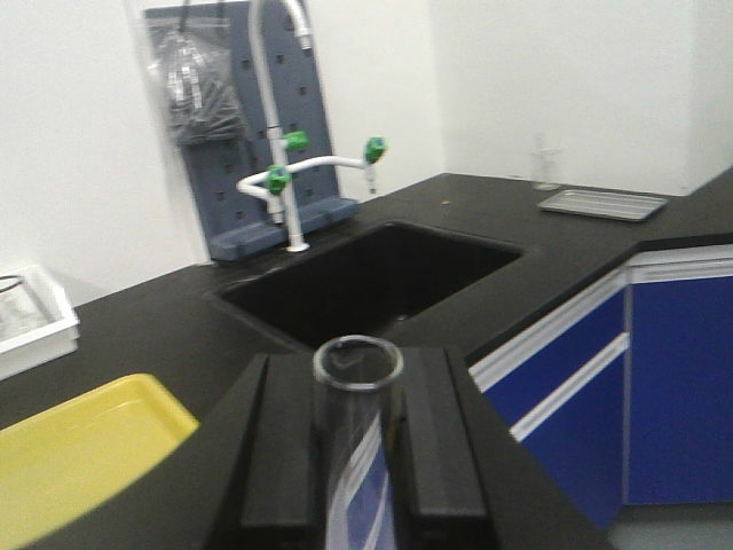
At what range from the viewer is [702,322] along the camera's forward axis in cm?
118.3

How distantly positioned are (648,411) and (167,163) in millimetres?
1211

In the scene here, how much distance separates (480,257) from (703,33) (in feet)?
2.216

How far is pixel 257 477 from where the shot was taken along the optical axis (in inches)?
3.37

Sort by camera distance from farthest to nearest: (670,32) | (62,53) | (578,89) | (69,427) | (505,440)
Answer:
(578,89) > (670,32) > (62,53) > (69,427) > (505,440)

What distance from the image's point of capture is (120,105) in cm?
117.3

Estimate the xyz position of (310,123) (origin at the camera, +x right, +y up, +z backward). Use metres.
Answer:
(-0.111, 0.329, -1.445)

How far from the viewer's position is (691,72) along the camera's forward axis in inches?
47.92

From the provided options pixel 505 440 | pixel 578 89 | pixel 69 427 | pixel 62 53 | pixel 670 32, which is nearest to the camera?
pixel 505 440

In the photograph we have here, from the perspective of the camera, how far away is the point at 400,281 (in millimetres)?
1457

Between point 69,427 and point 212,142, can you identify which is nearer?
point 69,427

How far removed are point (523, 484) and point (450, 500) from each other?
0.011 m

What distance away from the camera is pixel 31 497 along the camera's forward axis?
65.8 cm

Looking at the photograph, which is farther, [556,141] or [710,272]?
[556,141]

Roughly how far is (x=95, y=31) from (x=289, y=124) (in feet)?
1.525

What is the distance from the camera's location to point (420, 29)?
1665mm

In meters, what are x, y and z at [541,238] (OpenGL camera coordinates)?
(0.392, 0.027, -1.192)

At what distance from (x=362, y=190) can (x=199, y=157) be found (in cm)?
51.8

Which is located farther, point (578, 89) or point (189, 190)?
point (578, 89)

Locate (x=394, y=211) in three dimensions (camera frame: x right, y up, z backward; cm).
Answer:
(10.8, 10.9, -152.0)

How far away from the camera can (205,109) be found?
1.192 metres

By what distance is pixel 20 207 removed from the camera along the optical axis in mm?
1092

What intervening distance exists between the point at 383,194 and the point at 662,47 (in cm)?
78.7
